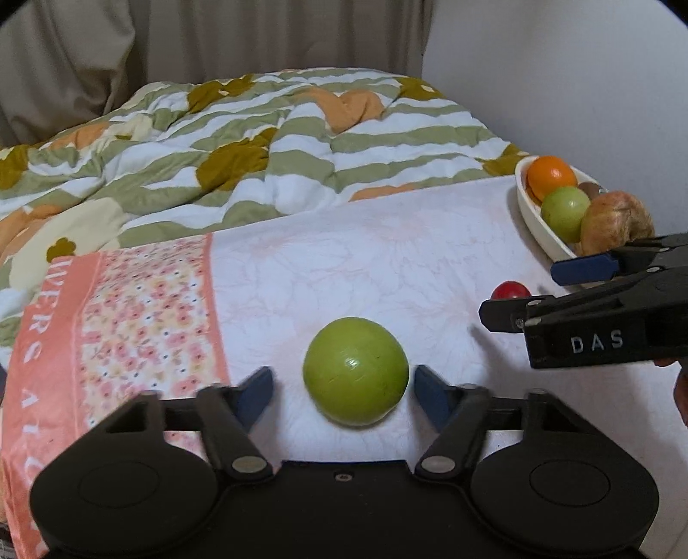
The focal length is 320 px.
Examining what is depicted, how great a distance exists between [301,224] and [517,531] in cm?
25.1

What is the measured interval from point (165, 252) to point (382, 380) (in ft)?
0.700

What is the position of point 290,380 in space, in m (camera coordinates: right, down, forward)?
(-0.031, 0.046, 0.178)

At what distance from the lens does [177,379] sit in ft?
0.558

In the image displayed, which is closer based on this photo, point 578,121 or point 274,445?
point 274,445

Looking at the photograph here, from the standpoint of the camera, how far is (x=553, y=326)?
0.108 meters

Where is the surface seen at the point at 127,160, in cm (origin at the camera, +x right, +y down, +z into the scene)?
(-49.4, -31.8, 55.5)

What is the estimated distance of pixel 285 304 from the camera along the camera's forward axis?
204 millimetres

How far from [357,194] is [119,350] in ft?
1.474

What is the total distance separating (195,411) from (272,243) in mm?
163

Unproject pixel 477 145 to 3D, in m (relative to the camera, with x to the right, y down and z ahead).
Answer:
(0.337, -0.392, 0.696)

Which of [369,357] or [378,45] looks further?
[378,45]

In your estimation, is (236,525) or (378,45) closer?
(236,525)

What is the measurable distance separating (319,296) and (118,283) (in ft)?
0.520

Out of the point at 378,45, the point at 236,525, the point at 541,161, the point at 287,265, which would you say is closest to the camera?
the point at 236,525

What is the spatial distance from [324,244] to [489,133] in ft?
2.486

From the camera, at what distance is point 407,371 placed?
0.150 m

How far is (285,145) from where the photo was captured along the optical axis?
1.783ft

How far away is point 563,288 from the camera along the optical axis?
232mm

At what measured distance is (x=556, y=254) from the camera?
8.89 inches

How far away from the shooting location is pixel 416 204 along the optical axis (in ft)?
0.935

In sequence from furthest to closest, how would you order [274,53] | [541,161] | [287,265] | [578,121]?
[274,53]
[578,121]
[541,161]
[287,265]

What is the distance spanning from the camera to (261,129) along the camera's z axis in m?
0.645
